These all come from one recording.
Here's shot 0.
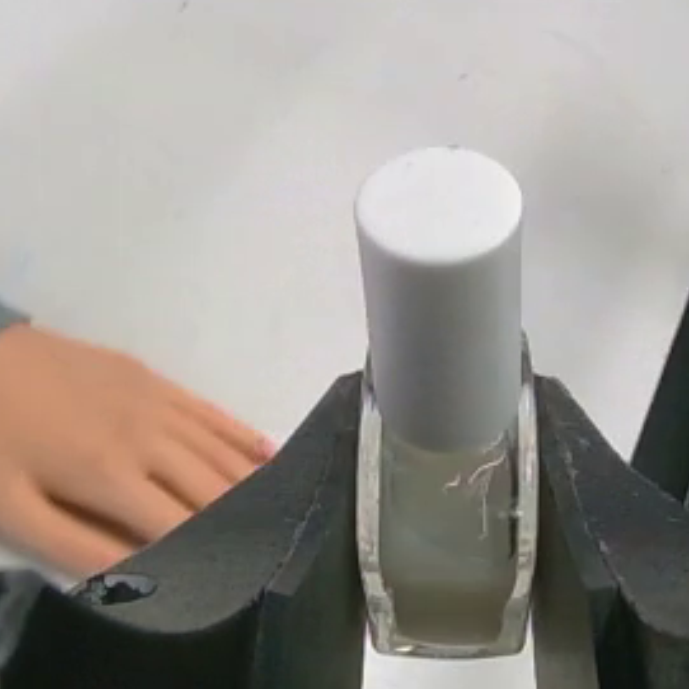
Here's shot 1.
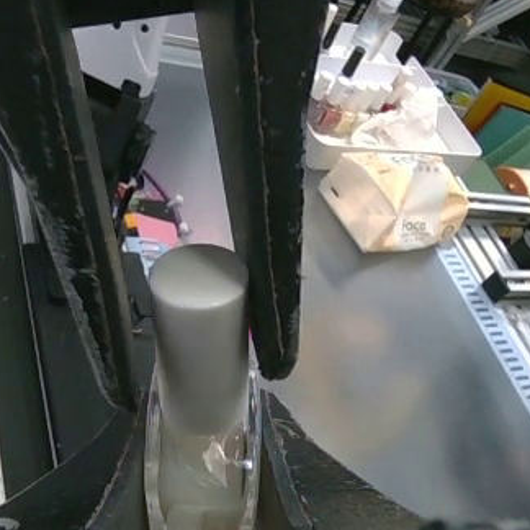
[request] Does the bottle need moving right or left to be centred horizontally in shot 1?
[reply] Left.
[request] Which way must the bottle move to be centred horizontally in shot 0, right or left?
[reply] Left.
